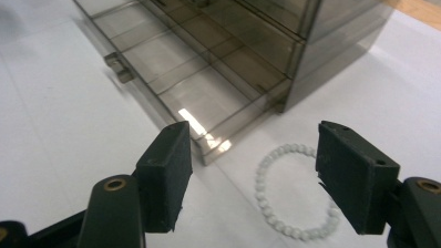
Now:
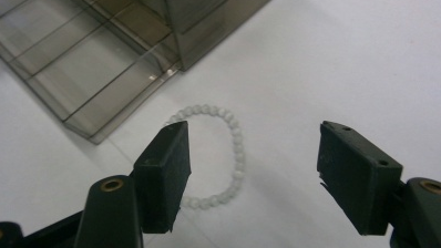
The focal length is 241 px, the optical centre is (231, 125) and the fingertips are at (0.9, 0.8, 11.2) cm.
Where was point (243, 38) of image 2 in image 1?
[331, 92]
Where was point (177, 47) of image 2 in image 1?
[288, 93]
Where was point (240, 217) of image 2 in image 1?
out of view
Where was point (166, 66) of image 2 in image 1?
[266, 107]
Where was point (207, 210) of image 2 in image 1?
[307, 243]
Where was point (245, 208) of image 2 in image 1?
[342, 246]
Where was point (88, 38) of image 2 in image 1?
[198, 73]
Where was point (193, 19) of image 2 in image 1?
[307, 72]
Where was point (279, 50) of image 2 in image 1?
[363, 106]
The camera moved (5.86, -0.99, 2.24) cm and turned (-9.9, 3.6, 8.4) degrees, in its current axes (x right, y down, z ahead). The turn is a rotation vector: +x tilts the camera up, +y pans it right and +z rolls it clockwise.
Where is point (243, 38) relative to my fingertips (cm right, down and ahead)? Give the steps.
Same point in image 1: (331, 92)
Lens distortion: small
With the camera's turn undone = (331, 92) rotated by (9.9, -3.6, -8.4) degrees = (309, 36)
Shift in x = 309 - 243 = 66 px
Pixels from centre = 309 - 231 = 78 px
Depth = (focal length * move right - pixels from centre * move ahead) / shift = (241 * 5.86 - 78 * 2.24) / 66 = (1412.26 - 174.72) / 66 = 1237.54 / 66 = 18.8 cm
Right of the camera = (x - centre x) * depth / focal length = (243 - 231) * 18.8 / 241 = 0.9 cm
Down from the camera = (y - centre y) * depth / focal length = (38 - 125) * 18.8 / 241 = -6.8 cm
Offset = (right, down, depth) - fingertips = (0.9, -6.8, 18.8) - (0.9, 0.8, 11.2) = (0.0, -7.6, 7.6) cm
Between the fingers? no
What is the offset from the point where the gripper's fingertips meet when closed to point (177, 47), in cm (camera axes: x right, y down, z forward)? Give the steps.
Same point in image 1: (288, 93)
Lens distortion: small
With the camera's turn undone = (288, 93) rotated by (9.9, -3.6, -8.4) degrees = (266, 43)
Shift in x = 266 - 177 = 89 px
Pixels from centre = 266 - 231 = 35 px
Depth = (focal length * move right - pixels from centre * move ahead) / shift = (241 * 5.86 - 35 * 2.24) / 89 = (1412.26 - 78.4) / 89 = 1333.86 / 89 = 15.0 cm
Right of the camera = (x - centre x) * depth / focal length = (177 - 231) * 15.0 / 241 = -3.4 cm
Down from the camera = (y - centre y) * depth / focal length = (47 - 125) * 15.0 / 241 = -4.9 cm
Offset = (right, down, depth) - fingertips = (-3.4, -4.9, 15.0) - (0.9, 0.8, 11.2) = (-4.3, -5.7, 3.8) cm
Between the fingers? no
